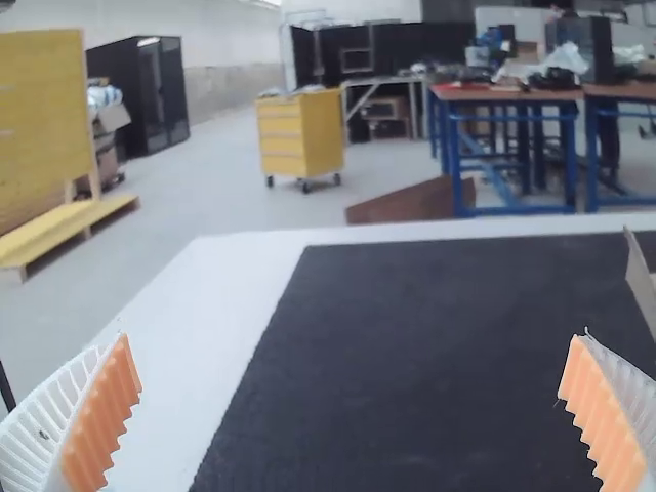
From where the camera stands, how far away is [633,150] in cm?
580.3

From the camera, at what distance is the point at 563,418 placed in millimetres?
464

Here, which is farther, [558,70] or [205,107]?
[205,107]

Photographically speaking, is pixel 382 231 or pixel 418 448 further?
pixel 382 231

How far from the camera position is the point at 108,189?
6283 mm

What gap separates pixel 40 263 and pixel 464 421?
4.292 m

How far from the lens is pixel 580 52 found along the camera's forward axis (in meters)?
3.062

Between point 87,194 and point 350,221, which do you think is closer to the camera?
point 350,221

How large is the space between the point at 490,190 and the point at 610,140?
1.174 metres

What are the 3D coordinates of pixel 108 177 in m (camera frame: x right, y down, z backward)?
(-2.993, -0.955, -6.257)

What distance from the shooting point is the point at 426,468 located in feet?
1.402

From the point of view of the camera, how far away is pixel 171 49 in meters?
7.525

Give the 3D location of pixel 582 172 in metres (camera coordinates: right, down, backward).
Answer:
(2.021, -0.737, -4.587)

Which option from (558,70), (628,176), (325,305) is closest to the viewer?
(325,305)

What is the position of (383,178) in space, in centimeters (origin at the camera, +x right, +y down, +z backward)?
(29.5, -75.8, -552.3)

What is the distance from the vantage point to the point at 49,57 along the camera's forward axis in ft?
14.730

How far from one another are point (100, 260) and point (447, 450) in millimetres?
3860

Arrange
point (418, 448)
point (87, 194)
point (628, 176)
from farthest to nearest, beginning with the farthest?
point (87, 194) > point (628, 176) > point (418, 448)

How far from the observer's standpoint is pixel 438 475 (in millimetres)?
417

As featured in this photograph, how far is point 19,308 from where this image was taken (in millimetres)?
3009

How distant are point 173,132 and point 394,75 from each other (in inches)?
132.39

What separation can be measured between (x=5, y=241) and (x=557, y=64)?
4.709m

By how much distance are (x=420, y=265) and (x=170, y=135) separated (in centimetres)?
777.1
